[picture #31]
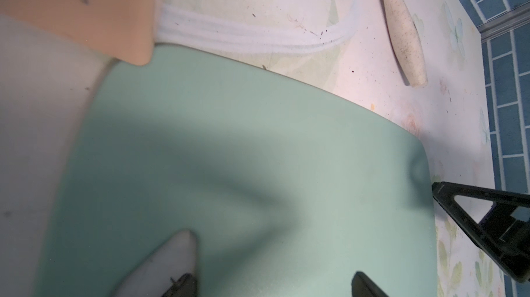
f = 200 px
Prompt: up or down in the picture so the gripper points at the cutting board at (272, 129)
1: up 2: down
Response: 1

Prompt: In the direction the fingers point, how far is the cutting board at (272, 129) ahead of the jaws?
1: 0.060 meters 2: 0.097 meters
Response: 1

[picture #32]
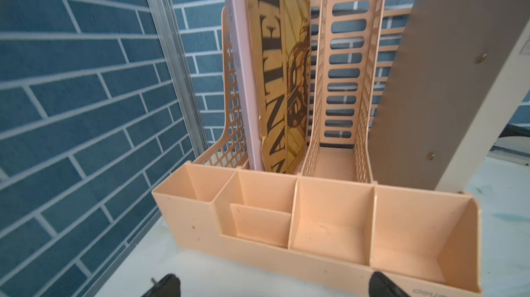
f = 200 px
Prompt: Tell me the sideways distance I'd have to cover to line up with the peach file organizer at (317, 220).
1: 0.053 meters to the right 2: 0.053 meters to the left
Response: 1

